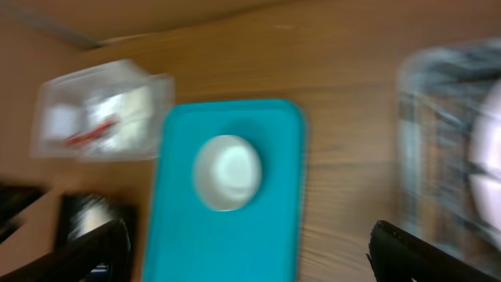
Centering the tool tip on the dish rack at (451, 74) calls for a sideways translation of 218 mm right.
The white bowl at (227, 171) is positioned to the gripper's left.
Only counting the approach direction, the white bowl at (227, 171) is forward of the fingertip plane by 316 mm.
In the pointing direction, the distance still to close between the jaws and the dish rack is 207 mm.
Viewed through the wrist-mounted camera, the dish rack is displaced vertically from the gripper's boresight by 23 mm up.
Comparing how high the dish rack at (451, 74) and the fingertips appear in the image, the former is higher.
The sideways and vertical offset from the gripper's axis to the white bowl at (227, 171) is 39 mm left and 167 mm down.
